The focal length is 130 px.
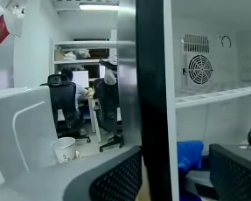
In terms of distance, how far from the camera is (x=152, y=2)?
0.081m

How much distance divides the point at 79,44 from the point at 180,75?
126.26 inches

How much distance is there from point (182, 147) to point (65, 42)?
345.8 cm

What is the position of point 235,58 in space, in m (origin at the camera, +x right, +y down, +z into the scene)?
(0.354, -0.136, 0.315)

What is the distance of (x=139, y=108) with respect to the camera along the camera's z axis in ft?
0.365

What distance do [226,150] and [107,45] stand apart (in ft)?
11.246

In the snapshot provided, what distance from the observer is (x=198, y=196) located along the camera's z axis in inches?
5.32

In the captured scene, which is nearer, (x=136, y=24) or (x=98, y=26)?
(x=136, y=24)

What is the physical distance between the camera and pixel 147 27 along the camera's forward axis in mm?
84

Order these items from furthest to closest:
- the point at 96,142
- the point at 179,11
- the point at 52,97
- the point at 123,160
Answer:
1. the point at 96,142
2. the point at 52,97
3. the point at 179,11
4. the point at 123,160

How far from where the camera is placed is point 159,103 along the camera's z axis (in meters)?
0.094

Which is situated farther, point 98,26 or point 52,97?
point 98,26

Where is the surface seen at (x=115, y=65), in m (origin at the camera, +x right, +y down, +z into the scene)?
(-0.117, -0.349, 1.374)

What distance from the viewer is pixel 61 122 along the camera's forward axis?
6.607ft

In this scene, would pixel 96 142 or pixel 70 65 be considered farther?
pixel 70 65

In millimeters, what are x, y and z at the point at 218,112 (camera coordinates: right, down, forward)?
(283, 47, 347)

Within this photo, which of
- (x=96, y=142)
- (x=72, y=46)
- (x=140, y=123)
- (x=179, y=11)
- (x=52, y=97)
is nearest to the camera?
(x=140, y=123)

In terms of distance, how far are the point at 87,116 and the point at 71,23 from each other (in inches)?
95.25

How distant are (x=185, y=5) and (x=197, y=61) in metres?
0.148

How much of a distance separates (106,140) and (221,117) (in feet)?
7.708

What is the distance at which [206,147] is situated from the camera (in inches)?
14.06

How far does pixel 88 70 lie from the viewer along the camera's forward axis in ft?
11.078

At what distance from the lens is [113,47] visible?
3.288 m
